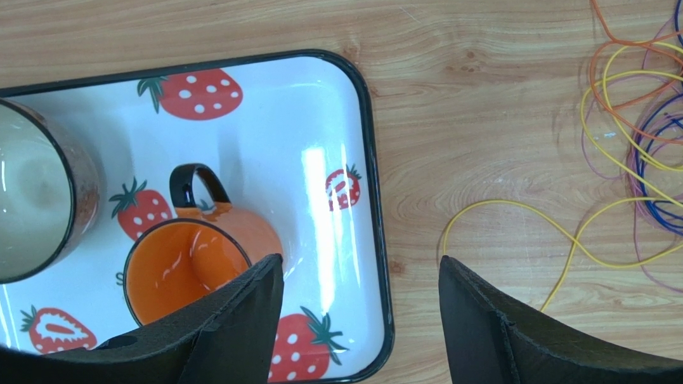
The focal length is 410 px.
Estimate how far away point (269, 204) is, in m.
0.336
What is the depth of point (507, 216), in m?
0.333
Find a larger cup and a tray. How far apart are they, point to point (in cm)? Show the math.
Larger cup: pixel (25, 199), depth: about 32.9 cm
Tray: pixel (282, 139), depth: about 32.8 cm
Gap across the image: about 21.4 cm
Depth gap = 32.9 - 32.8 = 0.1 cm
Distance = sqrt(gap across the image^2 + depth gap^2) = sqrt(21.4^2 + 0.1^2) = 21.4 cm
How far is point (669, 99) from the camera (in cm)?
31.3
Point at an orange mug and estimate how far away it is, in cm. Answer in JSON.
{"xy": [195, 251], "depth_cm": 33.4}
